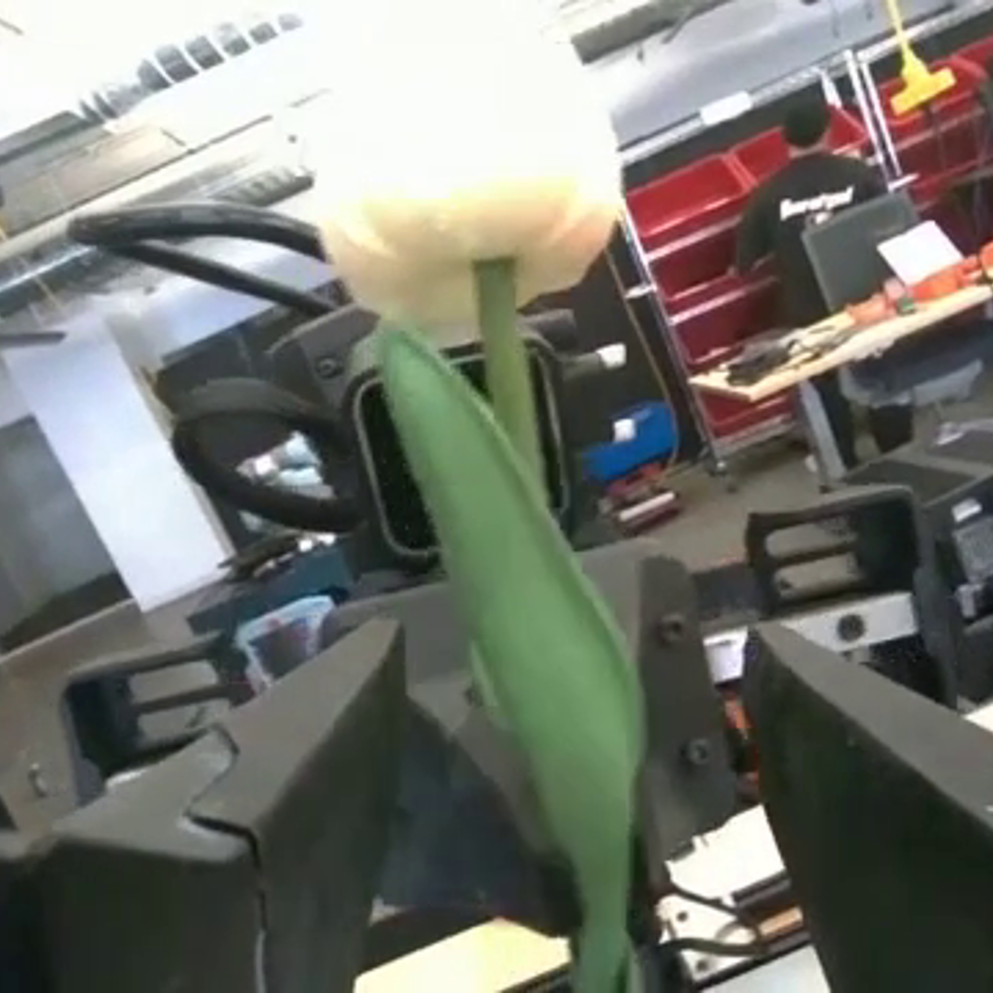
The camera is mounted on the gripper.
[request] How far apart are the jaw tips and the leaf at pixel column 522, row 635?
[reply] 13 mm.
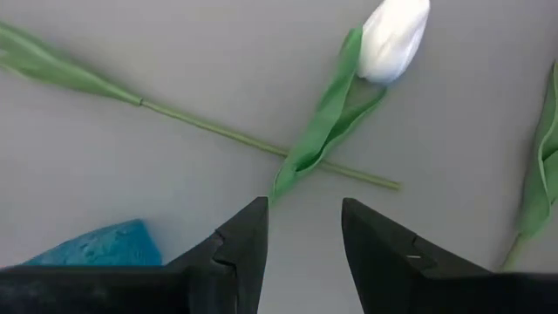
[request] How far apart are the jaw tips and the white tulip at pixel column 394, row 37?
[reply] 92 mm.
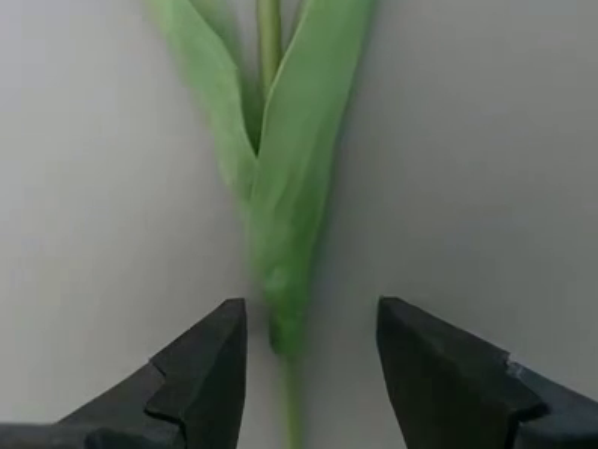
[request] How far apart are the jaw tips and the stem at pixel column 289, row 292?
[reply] 11 mm.
